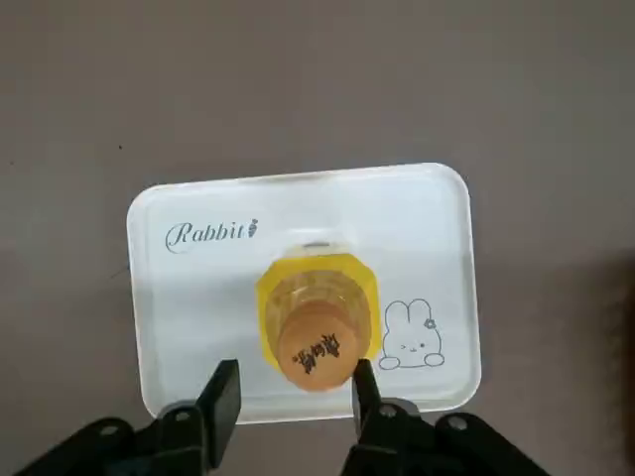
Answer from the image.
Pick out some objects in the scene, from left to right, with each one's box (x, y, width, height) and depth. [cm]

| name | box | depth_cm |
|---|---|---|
| white rectangular tray | [127, 164, 353, 258] | 35.0 |
| yellow coaster | [256, 253, 126, 117] | 18.1 |

